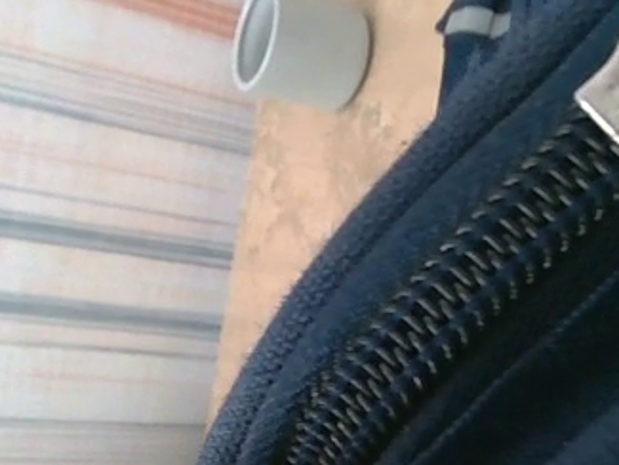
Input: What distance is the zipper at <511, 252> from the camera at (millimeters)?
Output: 65 mm
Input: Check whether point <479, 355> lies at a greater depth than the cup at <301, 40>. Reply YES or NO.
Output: NO
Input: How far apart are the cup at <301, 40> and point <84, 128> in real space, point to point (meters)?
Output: 0.297 m
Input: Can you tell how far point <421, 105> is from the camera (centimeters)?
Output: 45.6 cm
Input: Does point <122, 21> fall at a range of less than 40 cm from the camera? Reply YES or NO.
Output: NO
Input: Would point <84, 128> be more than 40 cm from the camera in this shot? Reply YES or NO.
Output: YES
